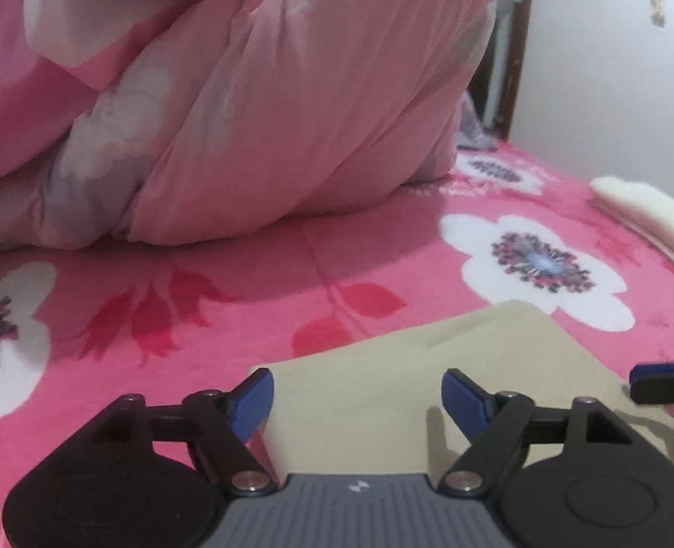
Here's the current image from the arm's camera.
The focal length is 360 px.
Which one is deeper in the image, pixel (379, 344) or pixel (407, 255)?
Pixel (407, 255)

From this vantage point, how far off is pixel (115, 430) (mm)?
About 74 mm

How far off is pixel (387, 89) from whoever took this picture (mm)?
About 262 mm

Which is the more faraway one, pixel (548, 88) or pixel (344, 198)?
Pixel (548, 88)

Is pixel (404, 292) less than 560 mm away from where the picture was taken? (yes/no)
Yes

